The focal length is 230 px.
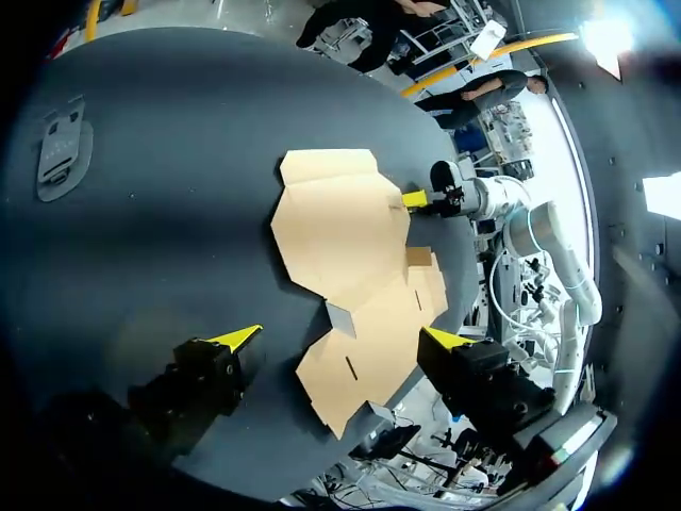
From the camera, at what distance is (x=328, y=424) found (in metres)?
0.226

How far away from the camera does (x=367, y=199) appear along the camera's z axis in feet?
1.085

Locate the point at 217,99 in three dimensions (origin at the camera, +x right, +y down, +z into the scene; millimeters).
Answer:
(-146, -176, 189)

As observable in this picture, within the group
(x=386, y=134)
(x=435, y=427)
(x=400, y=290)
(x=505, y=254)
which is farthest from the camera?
(x=435, y=427)

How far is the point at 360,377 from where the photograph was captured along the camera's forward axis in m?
0.276

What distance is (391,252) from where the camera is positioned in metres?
0.354

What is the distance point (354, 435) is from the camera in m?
0.256

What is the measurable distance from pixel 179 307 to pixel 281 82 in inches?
12.39

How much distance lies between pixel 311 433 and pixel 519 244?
0.520 meters

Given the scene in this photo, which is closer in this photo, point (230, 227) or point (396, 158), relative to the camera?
point (230, 227)

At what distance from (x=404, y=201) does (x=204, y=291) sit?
0.328m

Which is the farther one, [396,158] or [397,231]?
[396,158]

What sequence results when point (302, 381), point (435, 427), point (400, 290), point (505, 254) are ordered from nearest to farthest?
point (302, 381)
point (400, 290)
point (505, 254)
point (435, 427)

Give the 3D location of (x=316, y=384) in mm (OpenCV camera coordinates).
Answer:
(-30, 158, 228)

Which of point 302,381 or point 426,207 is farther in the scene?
point 426,207

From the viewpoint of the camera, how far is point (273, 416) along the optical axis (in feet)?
0.616

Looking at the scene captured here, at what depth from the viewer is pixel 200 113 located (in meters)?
0.175

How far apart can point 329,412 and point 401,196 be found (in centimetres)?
37.4

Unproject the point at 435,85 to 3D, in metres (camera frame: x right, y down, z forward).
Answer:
(1.672, -2.950, 2.978)

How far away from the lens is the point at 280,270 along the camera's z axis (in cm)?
22.6

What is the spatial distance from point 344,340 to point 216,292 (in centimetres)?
16.4

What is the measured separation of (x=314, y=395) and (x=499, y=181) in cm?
55.3

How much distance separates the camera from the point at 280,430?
18.7 cm
